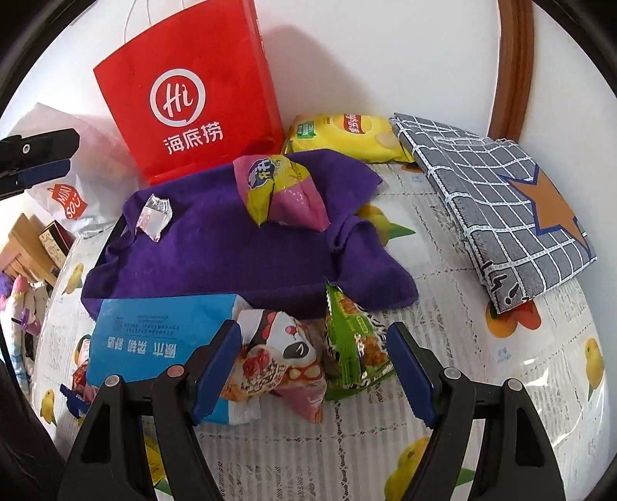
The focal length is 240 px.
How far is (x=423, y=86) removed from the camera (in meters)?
0.305

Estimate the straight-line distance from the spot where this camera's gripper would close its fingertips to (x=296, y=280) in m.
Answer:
0.084

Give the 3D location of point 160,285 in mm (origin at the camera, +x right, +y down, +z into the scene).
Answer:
(-170, 26, 224)

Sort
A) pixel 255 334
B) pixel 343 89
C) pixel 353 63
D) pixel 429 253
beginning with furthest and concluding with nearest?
pixel 343 89 > pixel 353 63 > pixel 429 253 > pixel 255 334

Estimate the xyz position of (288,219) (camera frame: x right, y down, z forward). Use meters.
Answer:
(-0.024, -0.042, 0.230)

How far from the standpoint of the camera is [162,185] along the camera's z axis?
0.297 m

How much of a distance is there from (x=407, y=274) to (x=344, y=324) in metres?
0.093

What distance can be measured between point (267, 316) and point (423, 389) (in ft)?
0.288

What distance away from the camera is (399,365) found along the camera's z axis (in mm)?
91

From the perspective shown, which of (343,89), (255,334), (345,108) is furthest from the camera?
(345,108)

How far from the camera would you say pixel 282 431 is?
141 mm

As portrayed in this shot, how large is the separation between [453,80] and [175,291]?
554 millimetres

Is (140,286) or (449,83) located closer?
(140,286)

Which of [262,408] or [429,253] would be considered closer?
[262,408]

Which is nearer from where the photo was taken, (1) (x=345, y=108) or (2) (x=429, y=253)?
(2) (x=429, y=253)

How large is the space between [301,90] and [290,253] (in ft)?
0.957

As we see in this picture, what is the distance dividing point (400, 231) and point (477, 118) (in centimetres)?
38.7

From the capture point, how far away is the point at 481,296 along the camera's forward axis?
18.0 cm

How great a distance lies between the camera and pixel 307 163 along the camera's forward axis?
28.5cm

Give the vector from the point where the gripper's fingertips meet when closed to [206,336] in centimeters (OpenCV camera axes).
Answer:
(-6.7, 0.9, 0.1)

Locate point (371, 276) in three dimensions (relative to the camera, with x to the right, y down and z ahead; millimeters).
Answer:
(44, 11, 175)

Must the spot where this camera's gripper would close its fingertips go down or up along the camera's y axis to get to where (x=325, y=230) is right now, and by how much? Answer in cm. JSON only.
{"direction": "up", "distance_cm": 6.7}

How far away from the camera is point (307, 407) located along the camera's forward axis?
5.47 inches

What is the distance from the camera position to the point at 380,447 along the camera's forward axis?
0.126 metres

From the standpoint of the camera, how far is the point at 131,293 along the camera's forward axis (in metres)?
0.222

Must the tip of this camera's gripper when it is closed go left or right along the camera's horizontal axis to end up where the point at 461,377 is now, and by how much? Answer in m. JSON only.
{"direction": "right", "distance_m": 0.052}

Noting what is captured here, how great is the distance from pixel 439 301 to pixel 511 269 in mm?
82
